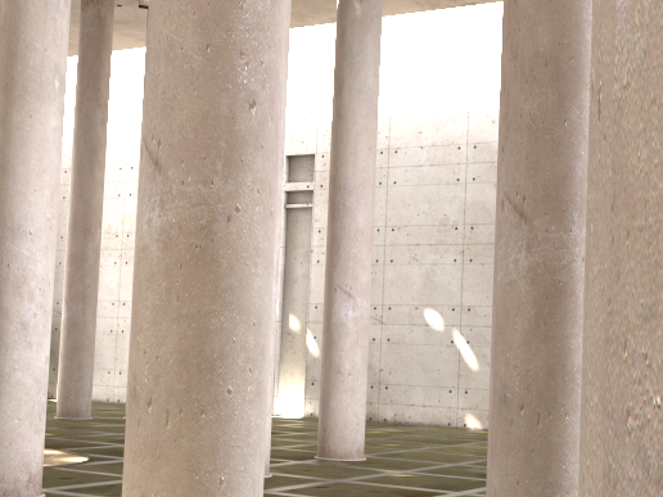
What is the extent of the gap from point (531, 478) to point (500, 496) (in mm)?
277

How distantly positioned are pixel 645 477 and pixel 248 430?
4.83 metres

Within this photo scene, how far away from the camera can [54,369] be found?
36.5 meters

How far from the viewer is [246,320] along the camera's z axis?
250 inches

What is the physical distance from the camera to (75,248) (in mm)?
27367

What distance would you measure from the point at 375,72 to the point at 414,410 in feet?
40.6

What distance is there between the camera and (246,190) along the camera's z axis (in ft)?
21.0

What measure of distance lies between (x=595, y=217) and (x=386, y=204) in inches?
1137

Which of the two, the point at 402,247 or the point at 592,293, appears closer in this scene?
the point at 592,293

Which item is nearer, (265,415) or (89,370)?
(265,415)

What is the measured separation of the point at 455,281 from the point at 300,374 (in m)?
5.46

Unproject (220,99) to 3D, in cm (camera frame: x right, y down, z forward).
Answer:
(-61, -82, 637)

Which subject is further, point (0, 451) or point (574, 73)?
point (0, 451)

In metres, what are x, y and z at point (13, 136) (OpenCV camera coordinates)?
(-3.56, -1.25, 13.03)

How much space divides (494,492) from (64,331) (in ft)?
68.2

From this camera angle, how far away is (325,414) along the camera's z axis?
62.5 ft

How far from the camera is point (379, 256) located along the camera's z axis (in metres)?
30.6

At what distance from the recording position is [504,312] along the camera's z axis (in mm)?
7892

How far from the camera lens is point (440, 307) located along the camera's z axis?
1162 inches

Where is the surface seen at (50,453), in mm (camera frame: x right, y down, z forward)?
(-4448, 3267, 18230)

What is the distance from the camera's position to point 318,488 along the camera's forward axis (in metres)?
14.8

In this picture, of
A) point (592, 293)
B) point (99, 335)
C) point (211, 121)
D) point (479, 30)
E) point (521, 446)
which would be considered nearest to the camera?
point (592, 293)

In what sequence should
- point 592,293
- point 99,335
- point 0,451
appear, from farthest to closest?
point 99,335, point 0,451, point 592,293
